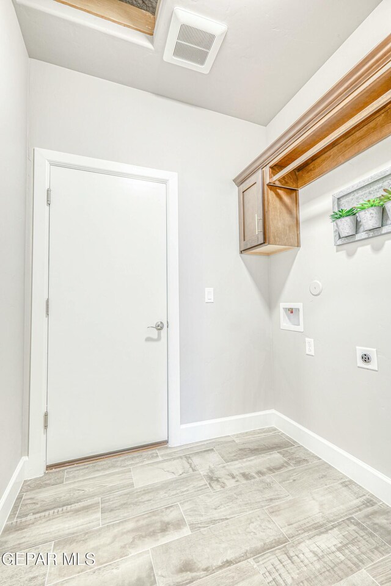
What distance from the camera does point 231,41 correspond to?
5.79 feet

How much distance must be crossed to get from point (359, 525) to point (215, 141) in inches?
109

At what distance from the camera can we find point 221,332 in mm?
2305

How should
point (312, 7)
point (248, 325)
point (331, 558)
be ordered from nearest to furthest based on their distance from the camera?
point (331, 558) → point (312, 7) → point (248, 325)

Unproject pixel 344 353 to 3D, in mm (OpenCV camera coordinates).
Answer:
(974, 394, 1755)

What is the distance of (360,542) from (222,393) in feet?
3.99

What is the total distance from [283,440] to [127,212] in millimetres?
2184

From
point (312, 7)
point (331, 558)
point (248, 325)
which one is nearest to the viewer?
point (331, 558)

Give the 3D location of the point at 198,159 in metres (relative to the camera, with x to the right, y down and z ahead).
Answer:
(0.02, -1.15, 2.31)

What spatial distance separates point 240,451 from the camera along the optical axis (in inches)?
78.7

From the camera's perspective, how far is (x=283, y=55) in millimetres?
1869

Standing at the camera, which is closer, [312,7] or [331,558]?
[331,558]

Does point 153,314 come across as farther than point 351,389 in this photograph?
Yes

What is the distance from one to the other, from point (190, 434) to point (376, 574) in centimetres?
130

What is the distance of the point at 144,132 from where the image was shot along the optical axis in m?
2.15

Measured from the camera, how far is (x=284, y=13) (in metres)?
1.60

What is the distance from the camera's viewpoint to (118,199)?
80.4 inches

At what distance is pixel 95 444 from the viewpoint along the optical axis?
75.7 inches

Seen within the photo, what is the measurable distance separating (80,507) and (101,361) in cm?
83

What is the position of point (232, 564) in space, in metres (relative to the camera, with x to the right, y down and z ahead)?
(0.16, 1.14, 1.13)

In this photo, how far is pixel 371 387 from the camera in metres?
1.58

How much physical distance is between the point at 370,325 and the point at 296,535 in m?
1.15

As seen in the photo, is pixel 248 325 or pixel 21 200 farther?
pixel 248 325
